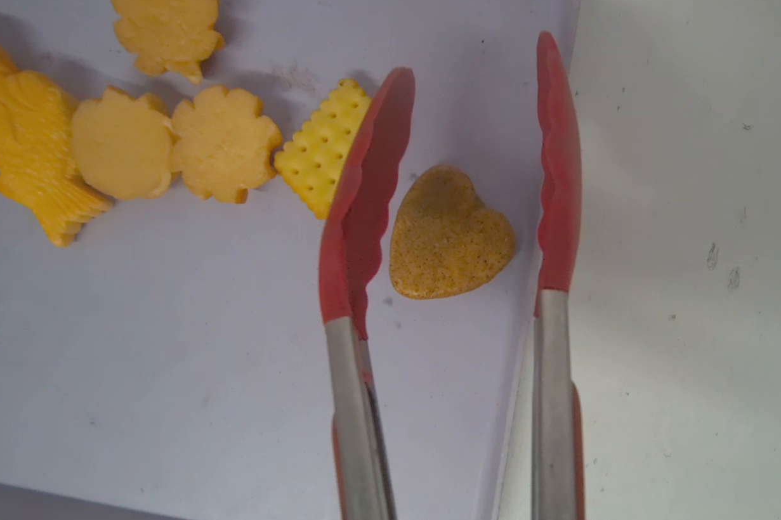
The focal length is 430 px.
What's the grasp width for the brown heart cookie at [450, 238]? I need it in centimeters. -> About 4.9 centimeters across.
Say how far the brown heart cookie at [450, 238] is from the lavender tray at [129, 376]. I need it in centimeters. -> 15.3 centimeters or so.
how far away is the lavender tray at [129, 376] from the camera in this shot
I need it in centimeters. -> I'd estimate 18.9 centimeters.
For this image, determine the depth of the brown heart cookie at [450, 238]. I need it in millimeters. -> About 170 millimeters from the camera.
